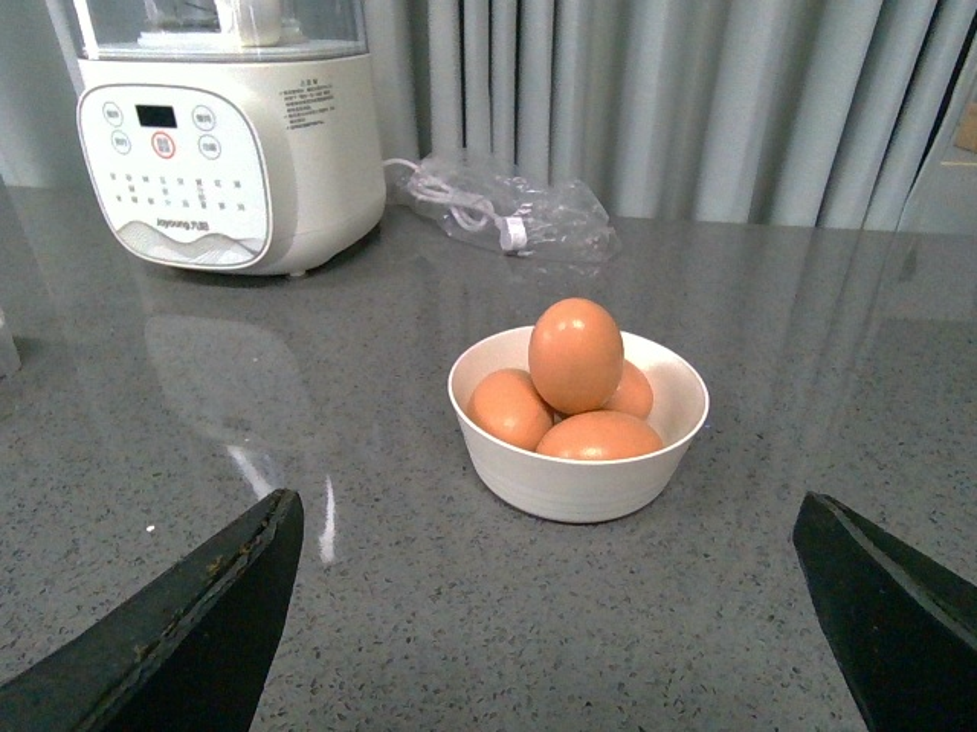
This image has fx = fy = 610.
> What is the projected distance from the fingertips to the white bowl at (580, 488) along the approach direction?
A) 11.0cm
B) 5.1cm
A
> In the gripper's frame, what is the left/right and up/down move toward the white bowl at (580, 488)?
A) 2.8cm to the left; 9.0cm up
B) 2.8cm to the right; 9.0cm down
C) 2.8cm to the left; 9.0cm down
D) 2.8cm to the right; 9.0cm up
B
